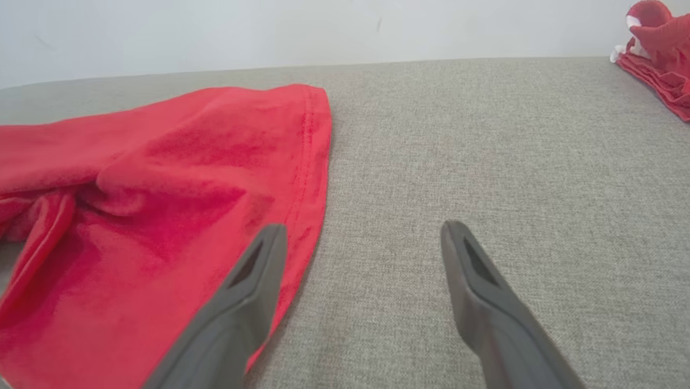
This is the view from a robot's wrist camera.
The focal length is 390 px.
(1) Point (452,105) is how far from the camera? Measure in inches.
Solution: 11.0 in
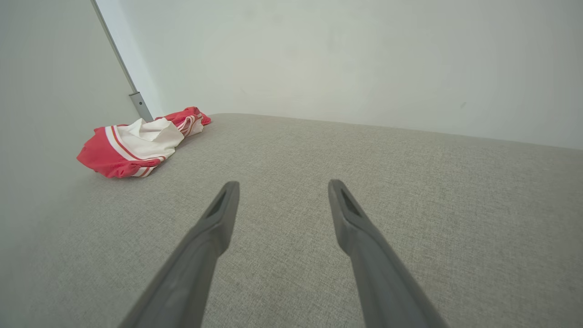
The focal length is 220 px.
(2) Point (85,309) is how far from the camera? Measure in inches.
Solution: 6.8 in
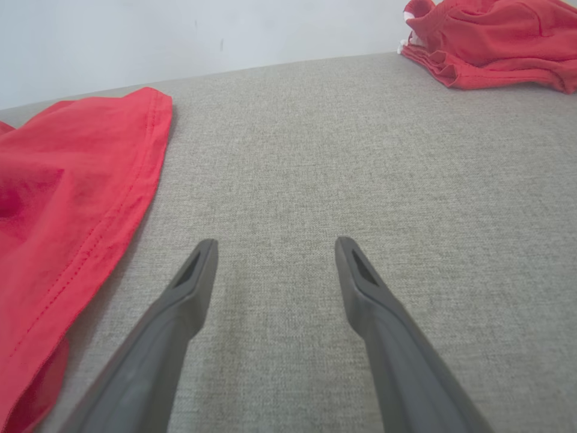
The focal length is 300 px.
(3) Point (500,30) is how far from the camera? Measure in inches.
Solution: 8.6 in
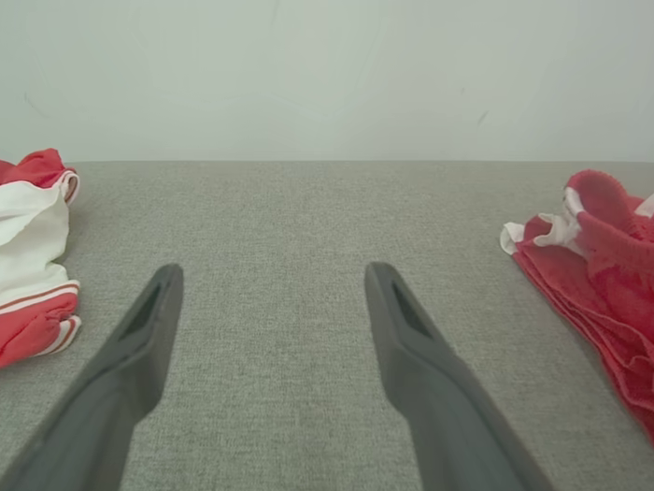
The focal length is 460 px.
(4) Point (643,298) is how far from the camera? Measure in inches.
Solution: 9.2 in
